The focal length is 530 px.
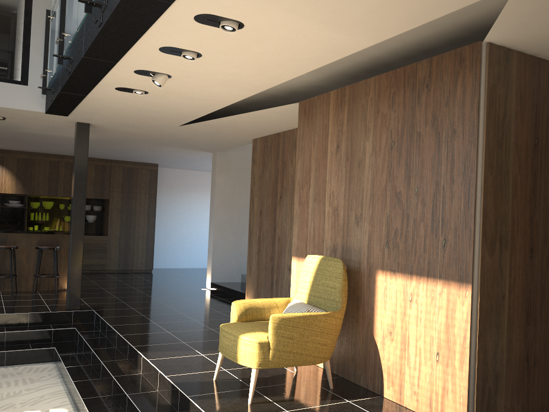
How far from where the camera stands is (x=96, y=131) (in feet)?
27.6

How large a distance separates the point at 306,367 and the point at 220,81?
286 centimetres

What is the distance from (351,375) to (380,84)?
2.56m

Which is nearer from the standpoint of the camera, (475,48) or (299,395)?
(475,48)

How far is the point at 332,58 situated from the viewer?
4.16 metres

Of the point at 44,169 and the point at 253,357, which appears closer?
the point at 253,357

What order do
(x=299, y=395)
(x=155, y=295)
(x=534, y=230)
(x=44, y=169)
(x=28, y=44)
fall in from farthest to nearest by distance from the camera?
(x=44, y=169)
(x=155, y=295)
(x=28, y=44)
(x=299, y=395)
(x=534, y=230)

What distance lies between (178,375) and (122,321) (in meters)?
2.53

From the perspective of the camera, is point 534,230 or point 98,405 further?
point 98,405

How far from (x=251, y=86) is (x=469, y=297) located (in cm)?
283

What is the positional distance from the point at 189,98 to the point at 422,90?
105 inches

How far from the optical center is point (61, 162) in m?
12.0

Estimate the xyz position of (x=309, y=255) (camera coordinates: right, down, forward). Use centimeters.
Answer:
(33, 47, 492)

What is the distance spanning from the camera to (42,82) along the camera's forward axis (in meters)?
6.26

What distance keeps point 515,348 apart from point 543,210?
1040 mm

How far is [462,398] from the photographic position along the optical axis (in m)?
3.58

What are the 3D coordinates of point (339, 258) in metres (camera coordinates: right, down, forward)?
(0.60, 0.49, 4.90)

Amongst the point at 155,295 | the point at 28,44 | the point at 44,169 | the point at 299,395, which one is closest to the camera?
the point at 299,395

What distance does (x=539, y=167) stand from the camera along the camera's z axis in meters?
3.91

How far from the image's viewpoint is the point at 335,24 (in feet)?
11.3

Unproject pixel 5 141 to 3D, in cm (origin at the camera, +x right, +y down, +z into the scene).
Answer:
(-523, -124, 1019)

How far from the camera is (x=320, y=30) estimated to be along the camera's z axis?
357cm

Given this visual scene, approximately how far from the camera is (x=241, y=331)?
13.7 ft
